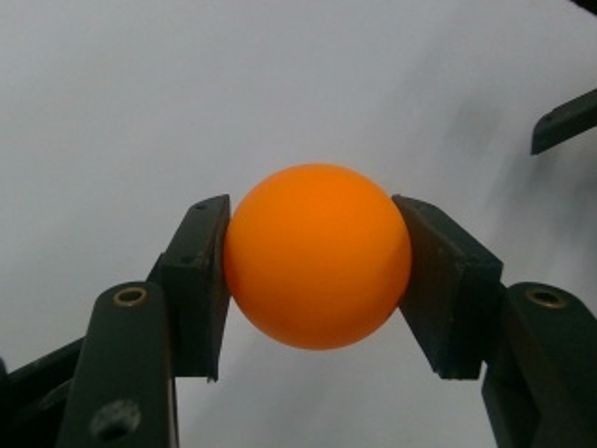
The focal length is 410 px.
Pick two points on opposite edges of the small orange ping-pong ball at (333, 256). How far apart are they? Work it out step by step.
Physical size ~ 4.1 cm
Edges: (224, 256), (411, 256)
Apparent size = 411 - 224 = 187 px
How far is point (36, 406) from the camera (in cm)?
6.3
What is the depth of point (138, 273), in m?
0.188
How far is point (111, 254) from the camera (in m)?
0.189
